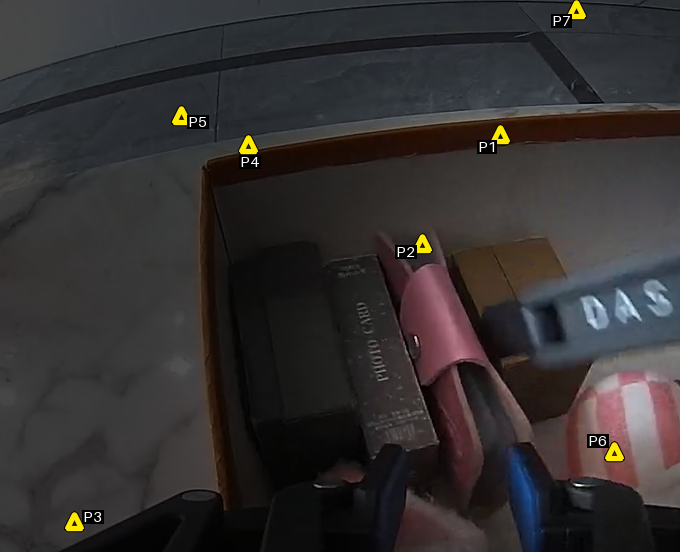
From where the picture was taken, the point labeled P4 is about 40 centimeters away.
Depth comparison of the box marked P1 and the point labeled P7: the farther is the point labeled P7.
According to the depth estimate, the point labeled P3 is 24 centimeters from the camera.
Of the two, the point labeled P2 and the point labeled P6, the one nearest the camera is the point labeled P6.
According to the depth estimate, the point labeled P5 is 119 centimeters from the camera.
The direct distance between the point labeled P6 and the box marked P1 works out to 12 centimeters.
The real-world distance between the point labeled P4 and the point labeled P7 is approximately 145 centimeters.
